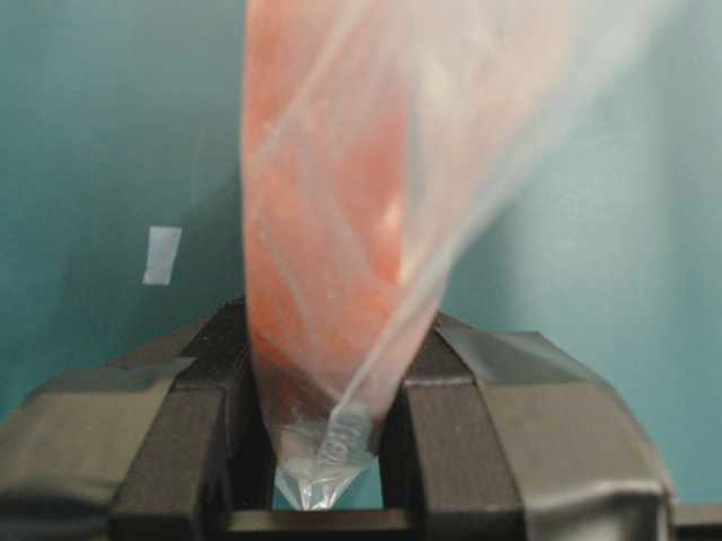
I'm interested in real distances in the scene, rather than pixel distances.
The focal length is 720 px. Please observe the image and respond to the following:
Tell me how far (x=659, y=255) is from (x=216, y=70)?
11.3 cm

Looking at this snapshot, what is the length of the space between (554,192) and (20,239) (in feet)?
0.402

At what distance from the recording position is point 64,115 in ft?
0.551

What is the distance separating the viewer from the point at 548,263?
0.167m

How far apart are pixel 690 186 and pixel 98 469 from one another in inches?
6.03

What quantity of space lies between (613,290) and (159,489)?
0.125m

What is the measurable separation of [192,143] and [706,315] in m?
0.124

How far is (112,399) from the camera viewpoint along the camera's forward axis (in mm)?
82

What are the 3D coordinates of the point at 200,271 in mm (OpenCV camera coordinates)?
(-32, 1, 156)

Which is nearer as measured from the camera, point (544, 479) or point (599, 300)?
point (544, 479)

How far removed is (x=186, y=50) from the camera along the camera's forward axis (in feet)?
0.565

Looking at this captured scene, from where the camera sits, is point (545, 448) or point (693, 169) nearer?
point (545, 448)

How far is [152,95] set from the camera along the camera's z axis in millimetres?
170

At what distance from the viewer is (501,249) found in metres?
0.167

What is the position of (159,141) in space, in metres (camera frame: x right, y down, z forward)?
(-0.043, -0.029, 0.166)

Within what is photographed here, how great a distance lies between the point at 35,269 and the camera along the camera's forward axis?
154 mm

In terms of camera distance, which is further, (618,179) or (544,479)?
(618,179)

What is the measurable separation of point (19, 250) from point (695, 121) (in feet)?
0.534

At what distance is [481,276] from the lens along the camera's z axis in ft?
0.543

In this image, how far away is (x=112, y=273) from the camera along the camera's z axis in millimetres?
156

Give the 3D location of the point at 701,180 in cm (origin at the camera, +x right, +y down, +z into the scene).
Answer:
(8.6, -2.0, 17.3)
